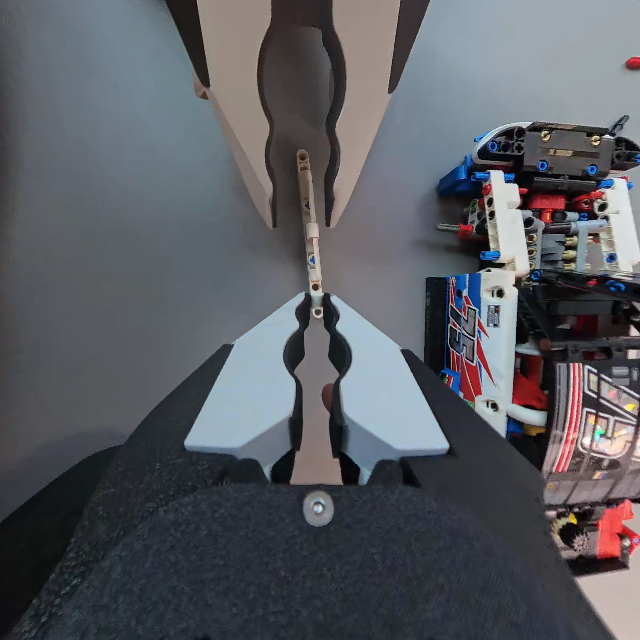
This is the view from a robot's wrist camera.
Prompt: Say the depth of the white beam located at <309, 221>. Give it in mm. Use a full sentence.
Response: The white beam located at <309, 221> is at a depth of 161 millimetres.

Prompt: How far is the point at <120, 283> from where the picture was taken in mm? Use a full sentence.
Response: In this image, the depth of the point at <120, 283> is roughly 166 millimetres.

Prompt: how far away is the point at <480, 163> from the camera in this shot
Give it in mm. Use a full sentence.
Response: Relative to the camera, the point at <480, 163> sits at a depth of 161 millimetres.

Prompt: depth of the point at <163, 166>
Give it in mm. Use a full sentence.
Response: The picture puts the point at <163, 166> at a depth of 163 millimetres.

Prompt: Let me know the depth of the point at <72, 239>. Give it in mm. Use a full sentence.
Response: Relative to the camera, the point at <72, 239> sits at a depth of 160 millimetres.

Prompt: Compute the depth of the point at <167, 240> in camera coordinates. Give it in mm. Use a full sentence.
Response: The camera's distance to the point at <167, 240> comes out to 167 millimetres.

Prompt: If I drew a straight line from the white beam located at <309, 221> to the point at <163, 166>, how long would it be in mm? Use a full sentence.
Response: Measured point to point, the white beam located at <309, 221> and the point at <163, 166> are 95 millimetres apart.

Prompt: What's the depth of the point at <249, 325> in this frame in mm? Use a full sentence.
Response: The range from the camera to the point at <249, 325> is 177 millimetres.

